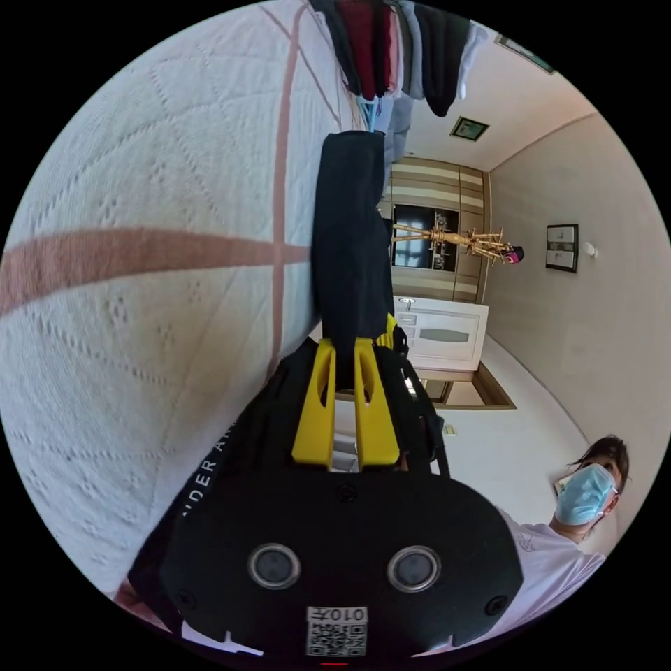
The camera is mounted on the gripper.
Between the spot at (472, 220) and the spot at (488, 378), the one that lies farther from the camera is the spot at (472, 220).
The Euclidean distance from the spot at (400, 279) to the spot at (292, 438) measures 4.1 metres.
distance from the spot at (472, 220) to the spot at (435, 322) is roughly 2.6 metres
